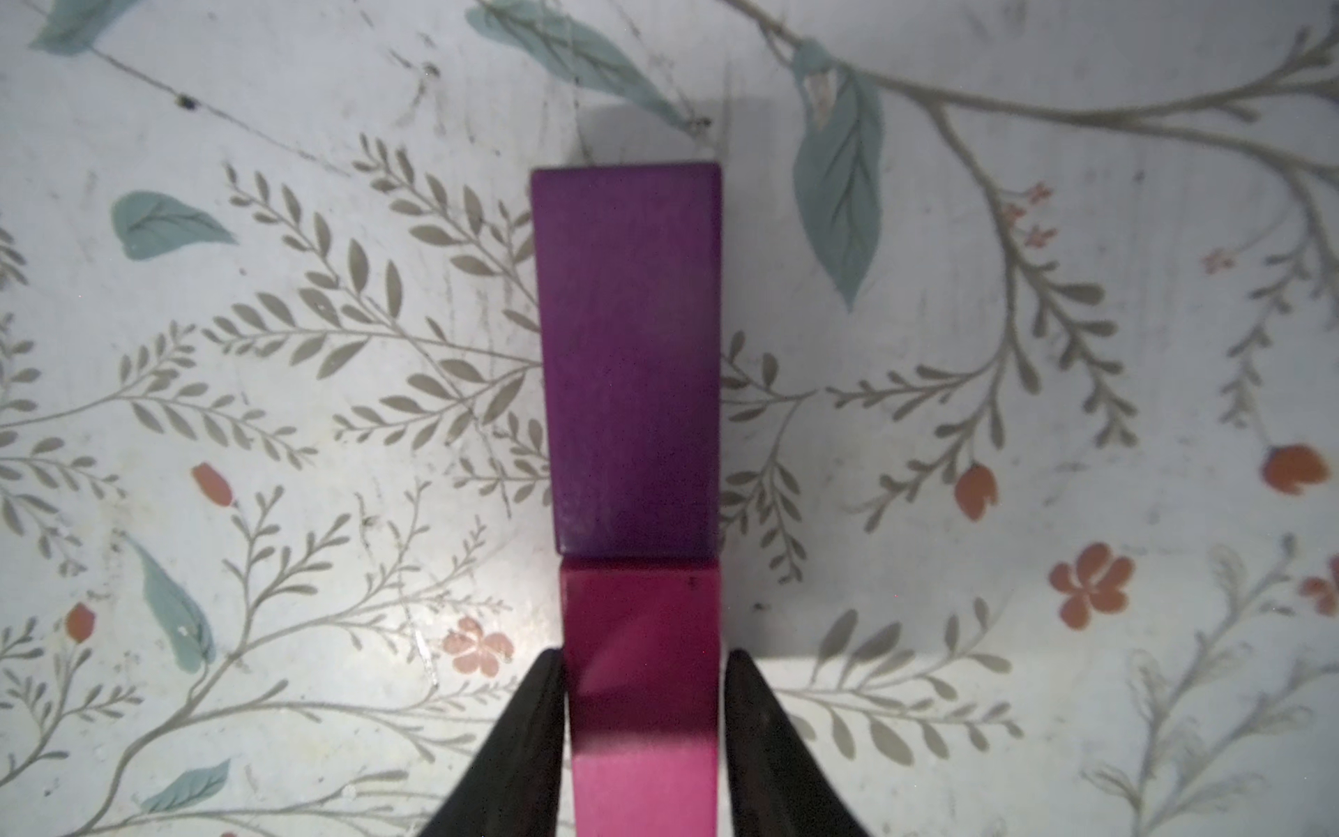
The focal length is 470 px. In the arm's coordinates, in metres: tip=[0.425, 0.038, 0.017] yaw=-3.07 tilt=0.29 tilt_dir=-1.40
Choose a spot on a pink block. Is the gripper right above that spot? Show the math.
Pink block: at (643, 615)
Spot straight below the gripper: (651, 678)
Offset right in the picture: about -0.001 m
Offset up in the picture: about 0.019 m
Picture right, in the arm's axes = (cos(yaw), sin(yaw)) = (cos(-3.07), sin(-3.07)) = (-0.997, -0.072)
Picture up, in the arm's axes = (-sin(yaw), cos(yaw)) = (0.072, -0.997)
Move = offset right * picture right + offset up * picture up = -0.001 * (-0.997, -0.072) + 0.019 * (0.072, -0.997) = (0.002, -0.019) m
Target = tip + move = (0.425, 0.038) + (0.002, -0.019) = (0.427, 0.019) m
Distance to move = sqrt(0.002^2 + (-0.019)^2) = 0.019 m
Lined up (within 0.02 m)? 0.019 < 0.02, so yes
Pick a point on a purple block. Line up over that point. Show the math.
Purple block: at (629, 364)
Spot straight below the gripper: (651, 678)
Offset right in the picture: about -0.003 m
Offset up in the picture: about 0.060 m
Picture right, in the arm's axes = (cos(yaw), sin(yaw)) = (cos(-3.07), sin(-3.07)) = (-0.997, -0.072)
Picture up, in the arm's axes = (-sin(yaw), cos(yaw)) = (0.072, -0.997)
Move = offset right * picture right + offset up * picture up = -0.003 * (-0.997, -0.072) + 0.060 * (0.072, -0.997) = (0.007, -0.060) m
Target = tip + move = (0.425, 0.038) + (0.007, -0.060) = (0.432, -0.022) m
Distance to move = sqrt(0.007^2 + (-0.060)^2) = 0.060 m
Lined up before moving (within 0.02 m)? 0.060 >= 0.02, so no
